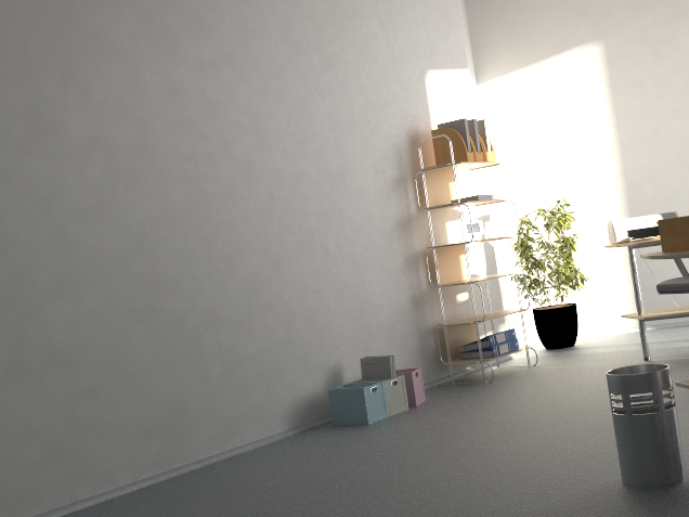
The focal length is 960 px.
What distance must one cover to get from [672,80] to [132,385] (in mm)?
5039

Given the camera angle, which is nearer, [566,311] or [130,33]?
[130,33]

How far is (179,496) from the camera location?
4.03 metres

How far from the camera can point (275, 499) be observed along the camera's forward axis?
372cm

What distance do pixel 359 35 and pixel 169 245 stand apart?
6.91 feet

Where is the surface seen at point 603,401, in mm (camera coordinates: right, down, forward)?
(1279, 705, 4696)

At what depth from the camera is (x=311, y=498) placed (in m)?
3.65

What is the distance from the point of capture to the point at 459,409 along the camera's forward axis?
16.8 feet

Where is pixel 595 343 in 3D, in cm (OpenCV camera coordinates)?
(188, 63, 713)

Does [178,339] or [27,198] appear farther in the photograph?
[178,339]

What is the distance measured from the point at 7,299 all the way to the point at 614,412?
2.41 meters

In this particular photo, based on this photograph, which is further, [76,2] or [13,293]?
[76,2]

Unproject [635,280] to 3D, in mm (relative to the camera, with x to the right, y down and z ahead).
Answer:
(1793, 134, 5838)

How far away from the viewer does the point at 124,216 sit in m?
4.45

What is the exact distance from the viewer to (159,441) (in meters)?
4.46

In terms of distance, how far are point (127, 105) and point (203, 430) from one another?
158 cm

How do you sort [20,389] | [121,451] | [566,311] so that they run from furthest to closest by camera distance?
[566,311] → [121,451] → [20,389]

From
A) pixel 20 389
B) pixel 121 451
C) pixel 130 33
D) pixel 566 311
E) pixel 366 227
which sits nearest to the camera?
pixel 20 389

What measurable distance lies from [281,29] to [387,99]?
991mm

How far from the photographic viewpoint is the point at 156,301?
453 centimetres

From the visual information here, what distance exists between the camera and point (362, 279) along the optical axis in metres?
5.73

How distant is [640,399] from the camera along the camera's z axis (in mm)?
3053

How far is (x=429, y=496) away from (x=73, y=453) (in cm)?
160
